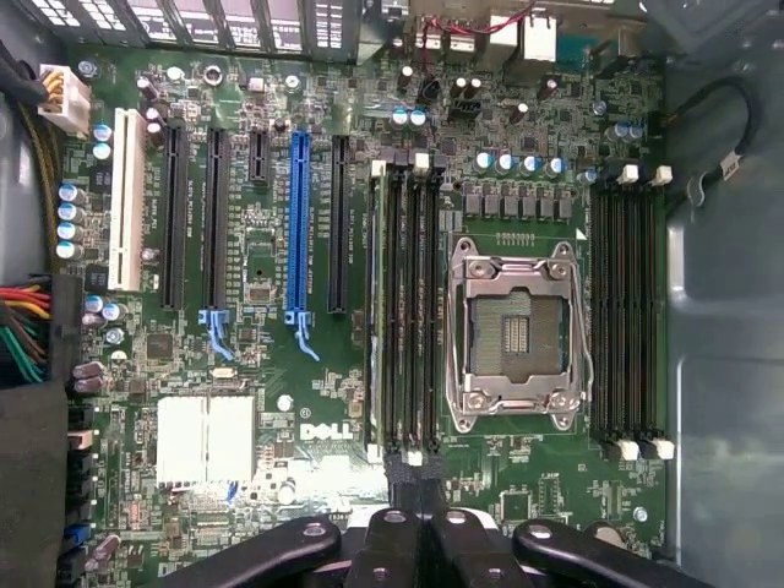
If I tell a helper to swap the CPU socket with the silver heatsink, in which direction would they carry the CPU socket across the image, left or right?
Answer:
left
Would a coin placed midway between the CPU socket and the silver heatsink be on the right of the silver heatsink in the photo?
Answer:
yes
